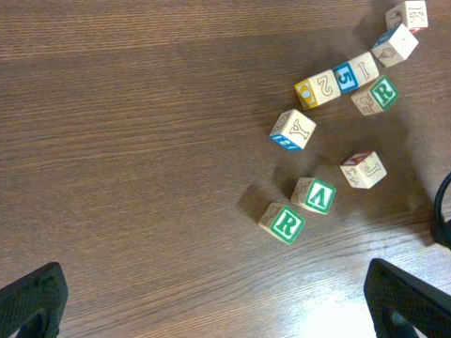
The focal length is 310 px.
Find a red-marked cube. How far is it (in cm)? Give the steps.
Position in the image: (360, 169)
Edges: (347, 181), (379, 160)
Apparent size = sqrt((379 - 347)^2 + (181 - 160)^2) = 38 px
True size: about 4.1 cm
Distance from the camera = focal length * true size / apparent size = 310 * 4.1 / 38 = 33.4 cm
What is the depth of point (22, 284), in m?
0.075
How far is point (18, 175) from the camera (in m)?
0.277
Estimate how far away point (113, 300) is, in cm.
29.6
